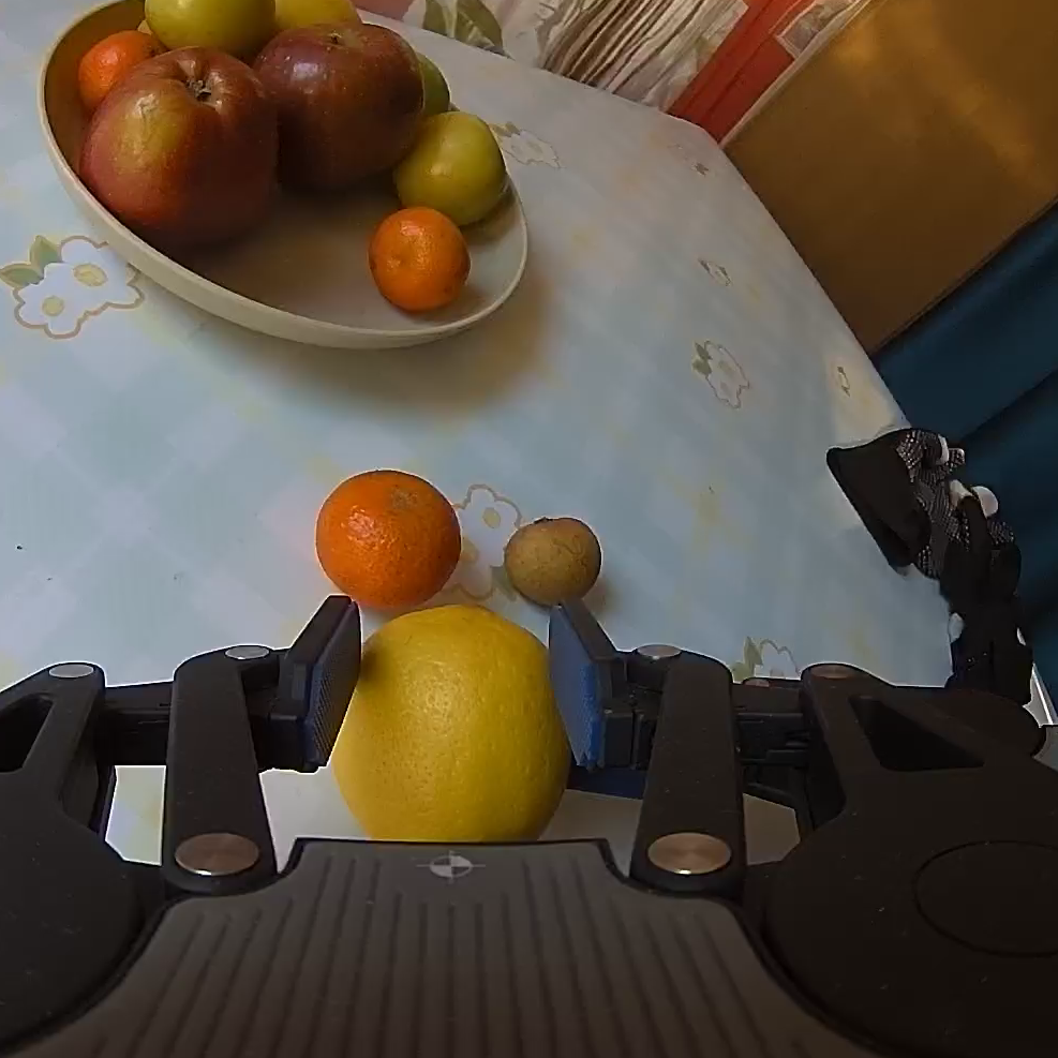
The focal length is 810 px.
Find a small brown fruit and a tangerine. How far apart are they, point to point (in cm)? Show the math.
Small brown fruit: at (549, 556), depth ~ 23.1 cm
Tangerine: at (388, 537), depth ~ 19.7 cm
Difference across the image ~ 4.5 cm
Depth difference = 23.1 - 19.7 = 3.4 cm
Distance = sqrt(difference across the image**2 + depth difference**2) = sqrt(4.5**2 + 3.4**2) = 5.6 cm
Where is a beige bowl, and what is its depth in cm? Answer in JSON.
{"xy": [298, 281], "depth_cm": 26.3}
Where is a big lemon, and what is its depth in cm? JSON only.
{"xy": [453, 745], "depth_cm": 14.1}
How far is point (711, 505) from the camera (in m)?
0.326
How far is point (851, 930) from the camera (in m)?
0.047
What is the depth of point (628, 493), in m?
0.301
